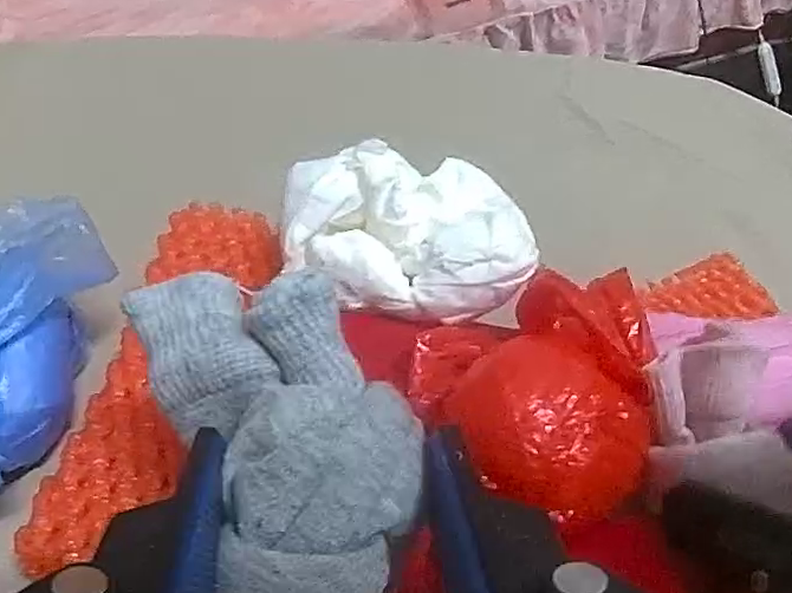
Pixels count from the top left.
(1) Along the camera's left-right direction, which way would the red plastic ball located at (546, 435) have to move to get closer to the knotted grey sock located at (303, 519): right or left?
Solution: Left
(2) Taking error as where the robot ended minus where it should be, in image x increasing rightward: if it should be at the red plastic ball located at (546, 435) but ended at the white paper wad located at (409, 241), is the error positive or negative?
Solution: Negative
